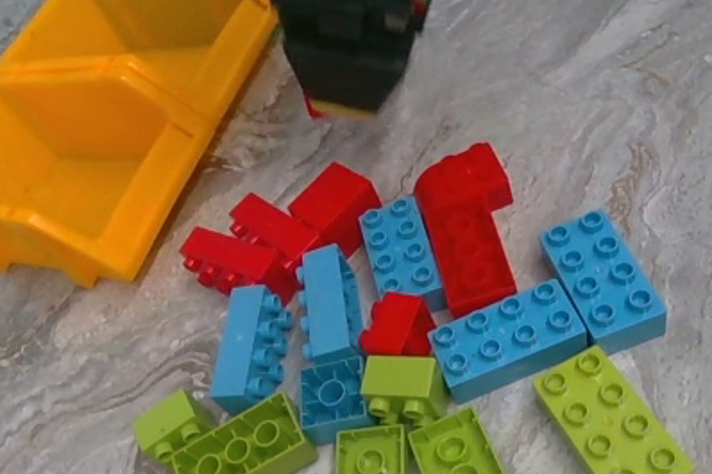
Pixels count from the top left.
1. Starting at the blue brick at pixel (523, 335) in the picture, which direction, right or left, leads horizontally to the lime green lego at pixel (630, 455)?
right
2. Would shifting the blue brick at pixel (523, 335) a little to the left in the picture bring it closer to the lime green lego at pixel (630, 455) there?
no
